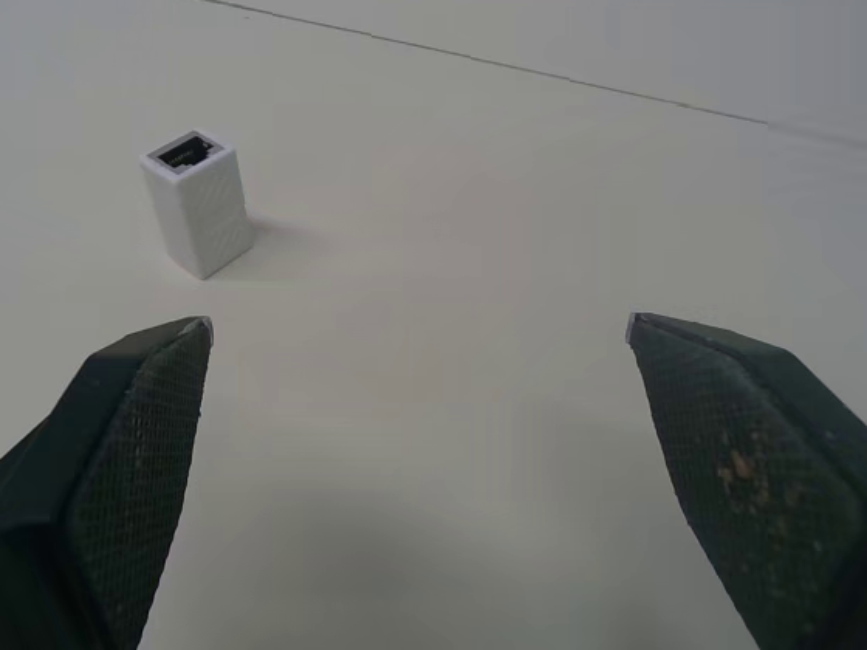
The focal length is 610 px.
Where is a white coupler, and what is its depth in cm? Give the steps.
Location: (197, 201)
Endpoints: (180, 136), (222, 268)
Span in the image = √((222 - 180)² + (268 - 136)²) = 139 px
Real span ≈ 4.3 cm
Distance from the camera = focal length × real span / span in the image = 610 × 4.3 / 139 = 18.9 cm
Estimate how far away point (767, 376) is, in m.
0.07
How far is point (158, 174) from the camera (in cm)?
16.4
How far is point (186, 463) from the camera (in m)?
0.09
